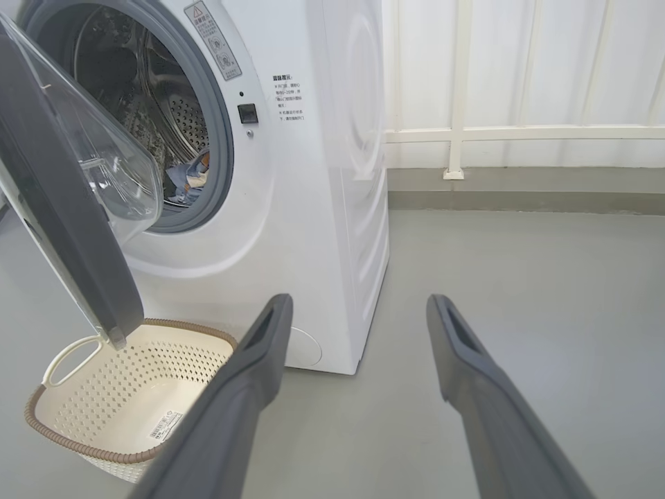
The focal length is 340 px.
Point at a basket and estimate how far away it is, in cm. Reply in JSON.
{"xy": [134, 374], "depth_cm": 59.7}
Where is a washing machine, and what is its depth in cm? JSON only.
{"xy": [321, 207], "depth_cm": 41.1}
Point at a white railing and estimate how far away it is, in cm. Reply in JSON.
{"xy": [529, 132], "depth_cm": 102.0}
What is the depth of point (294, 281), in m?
0.481
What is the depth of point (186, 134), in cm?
69.0
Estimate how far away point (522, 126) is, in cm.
103.3
